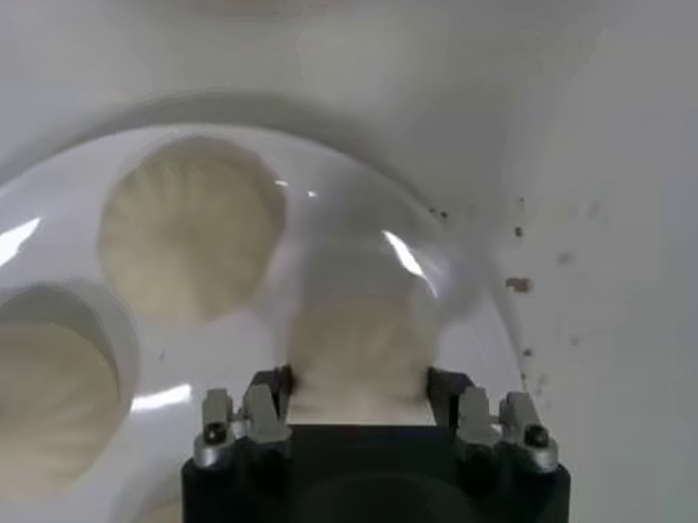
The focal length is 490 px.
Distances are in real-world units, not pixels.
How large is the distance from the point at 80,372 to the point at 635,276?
0.305m

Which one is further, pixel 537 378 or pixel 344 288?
pixel 537 378

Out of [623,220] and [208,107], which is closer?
[208,107]

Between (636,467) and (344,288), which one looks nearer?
(344,288)

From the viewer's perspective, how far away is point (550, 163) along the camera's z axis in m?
0.286

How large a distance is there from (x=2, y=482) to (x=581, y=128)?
13.63 inches

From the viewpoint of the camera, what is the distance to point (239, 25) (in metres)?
0.265

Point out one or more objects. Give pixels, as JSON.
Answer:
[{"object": "off-white bun", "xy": [357, 345]}]

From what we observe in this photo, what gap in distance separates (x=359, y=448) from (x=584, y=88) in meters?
0.250

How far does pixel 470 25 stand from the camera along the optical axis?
28.2 cm

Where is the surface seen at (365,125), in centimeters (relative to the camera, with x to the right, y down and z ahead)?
(0.9, -7.5, 27.3)

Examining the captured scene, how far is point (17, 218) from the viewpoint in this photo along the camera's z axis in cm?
22.2

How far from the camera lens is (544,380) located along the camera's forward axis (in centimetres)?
28.3

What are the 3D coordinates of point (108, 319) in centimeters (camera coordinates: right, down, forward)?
(-12.0, 2.9, 24.1)

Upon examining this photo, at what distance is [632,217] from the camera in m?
0.292

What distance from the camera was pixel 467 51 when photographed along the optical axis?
282 millimetres

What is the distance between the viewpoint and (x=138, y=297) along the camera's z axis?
0.231 m

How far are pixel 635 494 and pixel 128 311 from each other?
30.3cm
